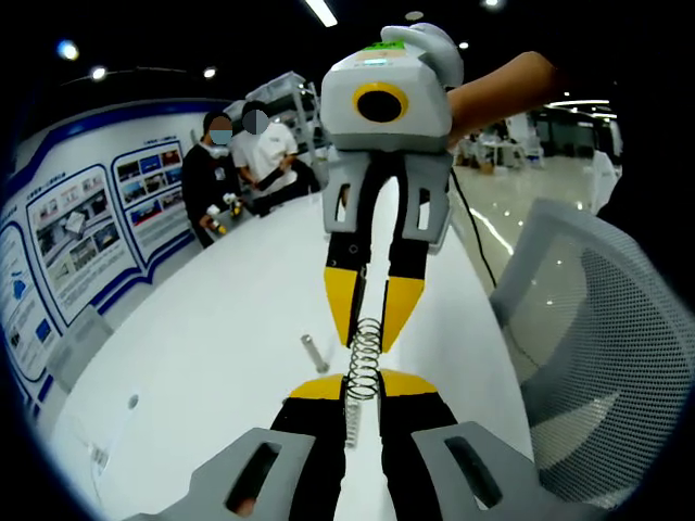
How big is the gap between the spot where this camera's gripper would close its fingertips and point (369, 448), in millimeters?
122

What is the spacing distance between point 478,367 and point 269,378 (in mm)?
258

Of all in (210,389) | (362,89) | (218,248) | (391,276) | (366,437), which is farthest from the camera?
(218,248)

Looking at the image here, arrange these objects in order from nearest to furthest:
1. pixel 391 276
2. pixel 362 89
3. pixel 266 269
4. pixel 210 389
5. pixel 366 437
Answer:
pixel 362 89 → pixel 391 276 → pixel 366 437 → pixel 210 389 → pixel 266 269

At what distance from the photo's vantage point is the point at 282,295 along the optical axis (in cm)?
44.8

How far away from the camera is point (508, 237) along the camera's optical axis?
1.83 meters

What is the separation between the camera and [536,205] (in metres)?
0.22

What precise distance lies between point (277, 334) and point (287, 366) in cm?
7.6

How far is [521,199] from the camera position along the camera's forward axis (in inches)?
99.44

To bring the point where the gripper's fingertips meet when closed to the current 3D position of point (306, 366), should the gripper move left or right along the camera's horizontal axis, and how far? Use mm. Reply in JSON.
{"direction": "left", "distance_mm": 65}

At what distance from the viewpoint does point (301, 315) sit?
0.38 meters

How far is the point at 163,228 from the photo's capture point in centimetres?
167.0

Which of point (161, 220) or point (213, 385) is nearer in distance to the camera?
point (213, 385)

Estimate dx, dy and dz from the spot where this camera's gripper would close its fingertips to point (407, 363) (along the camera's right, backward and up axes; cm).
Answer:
(5.8, -13.0, -5.4)

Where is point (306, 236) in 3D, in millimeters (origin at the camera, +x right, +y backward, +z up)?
(-159, -754, 100)

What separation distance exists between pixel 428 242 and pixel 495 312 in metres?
0.24

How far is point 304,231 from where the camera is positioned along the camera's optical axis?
2.620 ft

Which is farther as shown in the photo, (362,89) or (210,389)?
(210,389)

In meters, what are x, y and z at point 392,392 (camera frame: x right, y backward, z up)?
(0.015, -0.082, -0.051)

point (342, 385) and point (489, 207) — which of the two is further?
point (489, 207)

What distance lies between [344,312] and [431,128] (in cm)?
11.6

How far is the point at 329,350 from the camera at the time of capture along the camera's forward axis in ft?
0.96

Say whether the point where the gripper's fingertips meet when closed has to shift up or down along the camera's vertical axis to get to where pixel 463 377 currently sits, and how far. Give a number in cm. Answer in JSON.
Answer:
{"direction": "down", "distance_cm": 6.0}

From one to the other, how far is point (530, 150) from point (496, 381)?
19.602 ft

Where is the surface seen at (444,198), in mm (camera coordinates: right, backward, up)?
(54, -126, 41)

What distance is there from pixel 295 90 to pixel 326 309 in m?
2.25

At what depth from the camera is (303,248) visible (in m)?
0.66
